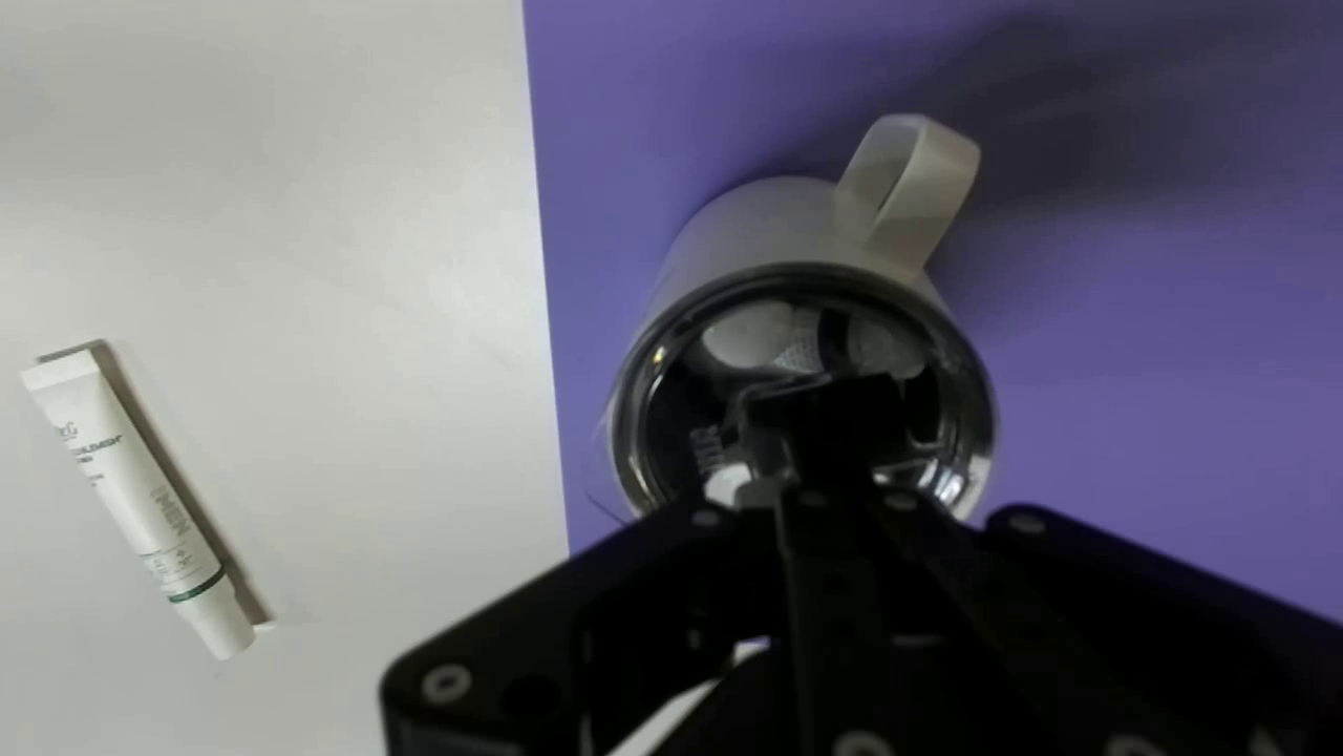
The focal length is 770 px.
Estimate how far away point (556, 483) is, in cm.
30.2
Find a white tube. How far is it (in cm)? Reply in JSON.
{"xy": [131, 494], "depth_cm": 30.6}
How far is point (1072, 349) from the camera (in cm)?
25.6
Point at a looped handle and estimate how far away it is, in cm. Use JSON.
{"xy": [929, 200], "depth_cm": 16.0}
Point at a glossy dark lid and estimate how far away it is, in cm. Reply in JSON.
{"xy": [772, 336], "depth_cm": 17.1}
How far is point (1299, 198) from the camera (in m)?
0.229
